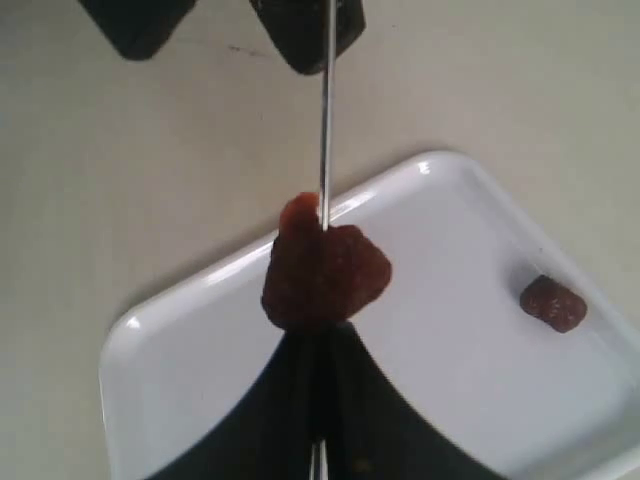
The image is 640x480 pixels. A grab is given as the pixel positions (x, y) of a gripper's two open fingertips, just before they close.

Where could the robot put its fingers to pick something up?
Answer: [[522, 341], [580, 282]]

